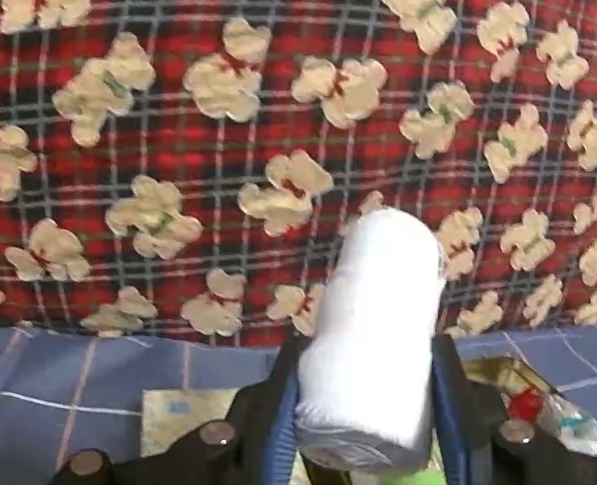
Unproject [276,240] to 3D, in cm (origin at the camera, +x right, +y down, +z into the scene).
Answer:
(-1.9, -0.1, 37.8)

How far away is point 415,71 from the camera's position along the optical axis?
0.341m

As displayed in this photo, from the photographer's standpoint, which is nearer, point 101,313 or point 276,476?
point 276,476

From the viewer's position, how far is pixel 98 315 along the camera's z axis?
370 millimetres

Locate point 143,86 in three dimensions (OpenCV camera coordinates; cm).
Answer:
(-11.6, -11.1, 29.5)

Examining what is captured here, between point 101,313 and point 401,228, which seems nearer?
point 401,228

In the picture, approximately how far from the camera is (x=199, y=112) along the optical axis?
31.4 centimetres

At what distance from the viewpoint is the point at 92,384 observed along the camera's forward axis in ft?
1.059

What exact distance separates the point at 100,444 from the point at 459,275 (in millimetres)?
376

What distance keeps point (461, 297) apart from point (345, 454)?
398 millimetres

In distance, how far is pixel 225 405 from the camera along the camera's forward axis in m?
0.258

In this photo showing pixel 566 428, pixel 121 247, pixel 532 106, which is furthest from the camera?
pixel 532 106

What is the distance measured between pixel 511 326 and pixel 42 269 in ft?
1.677

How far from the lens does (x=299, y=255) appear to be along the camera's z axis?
39.2cm

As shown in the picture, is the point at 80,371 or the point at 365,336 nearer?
the point at 365,336

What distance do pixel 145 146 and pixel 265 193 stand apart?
0.104 meters

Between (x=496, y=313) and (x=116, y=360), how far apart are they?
0.411 metres

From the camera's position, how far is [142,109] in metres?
0.302

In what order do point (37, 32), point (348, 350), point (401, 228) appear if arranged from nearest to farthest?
point (348, 350)
point (401, 228)
point (37, 32)

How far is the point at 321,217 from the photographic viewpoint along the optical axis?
0.378 metres

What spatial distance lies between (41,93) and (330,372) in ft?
0.985

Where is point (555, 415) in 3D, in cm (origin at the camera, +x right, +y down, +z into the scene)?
(16.9, 12.0, 24.5)

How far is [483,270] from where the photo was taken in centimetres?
45.0
